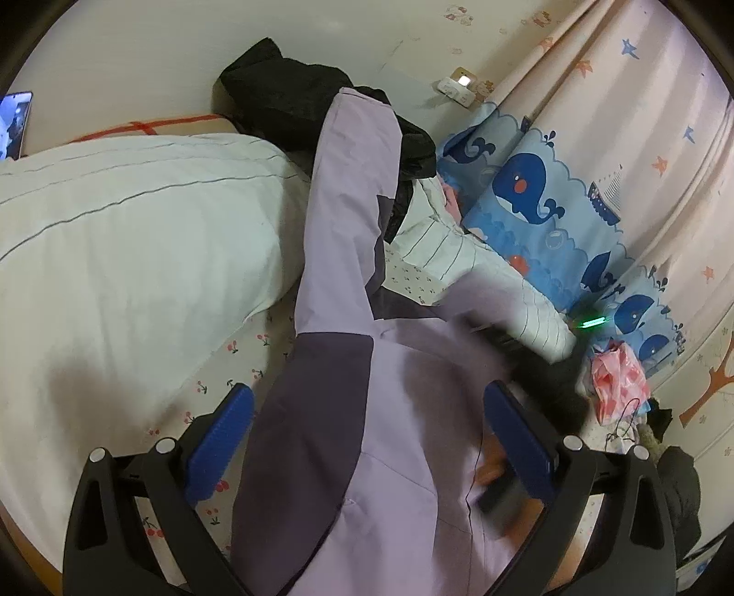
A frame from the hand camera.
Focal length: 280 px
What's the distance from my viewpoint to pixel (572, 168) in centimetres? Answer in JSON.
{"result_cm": 72.9}
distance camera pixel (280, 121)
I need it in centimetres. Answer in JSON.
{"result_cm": 42.5}
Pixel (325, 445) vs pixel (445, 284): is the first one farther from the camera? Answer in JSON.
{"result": false}
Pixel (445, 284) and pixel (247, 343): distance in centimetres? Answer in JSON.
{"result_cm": 51.6}
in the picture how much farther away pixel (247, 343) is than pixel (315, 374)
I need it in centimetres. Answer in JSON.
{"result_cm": 4.2}
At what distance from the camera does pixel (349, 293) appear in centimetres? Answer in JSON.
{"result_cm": 28.0}
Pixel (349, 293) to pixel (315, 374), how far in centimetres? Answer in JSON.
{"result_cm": 9.1}
